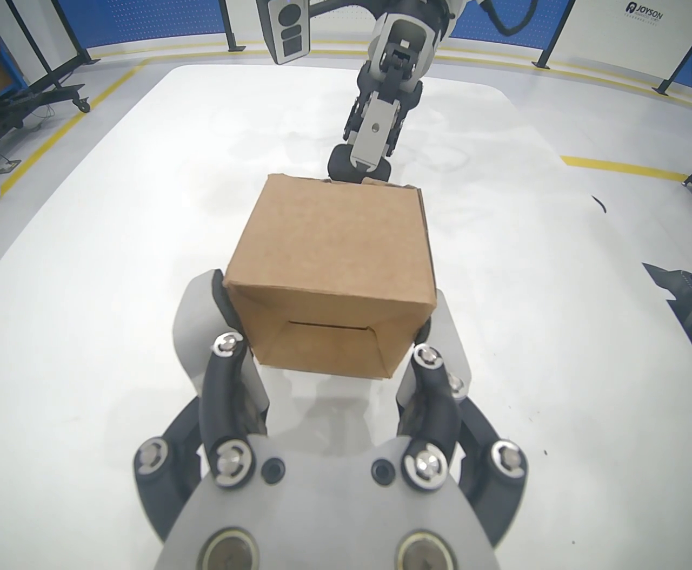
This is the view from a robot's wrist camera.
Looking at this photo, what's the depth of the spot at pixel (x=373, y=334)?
About 11.1 centimeters.
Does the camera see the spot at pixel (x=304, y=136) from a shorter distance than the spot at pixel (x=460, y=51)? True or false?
True.
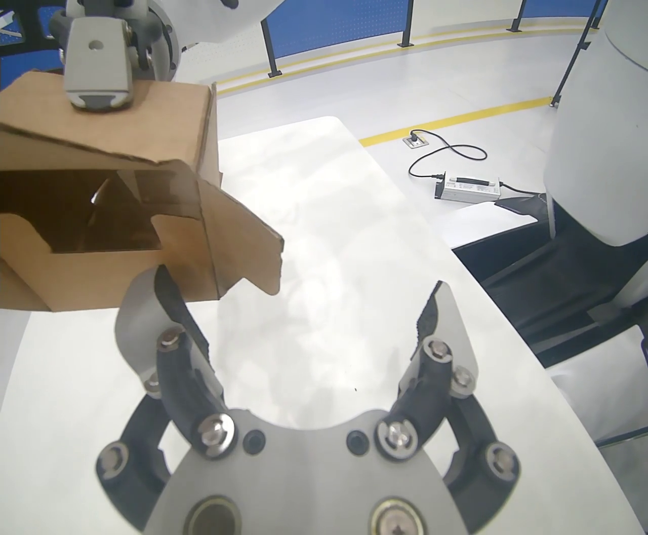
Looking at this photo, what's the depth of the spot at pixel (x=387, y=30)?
About 244.9 centimeters.
